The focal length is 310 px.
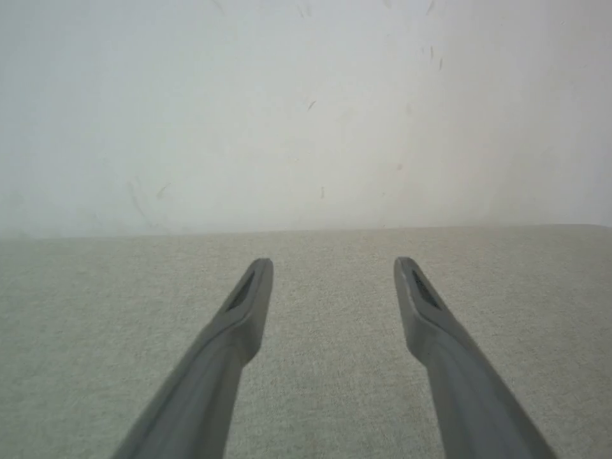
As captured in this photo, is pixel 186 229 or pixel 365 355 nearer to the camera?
pixel 365 355

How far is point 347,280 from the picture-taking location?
27.6 cm

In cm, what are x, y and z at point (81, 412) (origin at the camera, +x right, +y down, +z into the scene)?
(-11.7, 9.6, 17.7)

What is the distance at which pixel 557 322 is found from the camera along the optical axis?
0.230m

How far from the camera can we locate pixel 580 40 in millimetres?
413

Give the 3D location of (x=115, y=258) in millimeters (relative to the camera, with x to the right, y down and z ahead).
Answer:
(-173, 26, 309)

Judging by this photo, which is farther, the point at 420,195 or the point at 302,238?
the point at 420,195

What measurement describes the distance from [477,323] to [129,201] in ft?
1.462

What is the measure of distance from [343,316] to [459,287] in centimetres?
11.3

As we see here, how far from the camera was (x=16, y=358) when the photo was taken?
20.6 centimetres

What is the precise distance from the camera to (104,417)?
0.570 feet

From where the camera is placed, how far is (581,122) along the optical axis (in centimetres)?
49.0

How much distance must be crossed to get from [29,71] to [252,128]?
0.788 feet

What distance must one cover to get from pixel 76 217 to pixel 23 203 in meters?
0.062

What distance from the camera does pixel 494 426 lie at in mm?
51

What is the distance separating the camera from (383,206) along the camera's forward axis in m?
0.519

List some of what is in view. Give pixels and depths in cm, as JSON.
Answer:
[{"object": "white wall", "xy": [320, 115], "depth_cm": 42.2}]

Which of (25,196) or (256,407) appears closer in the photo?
(256,407)
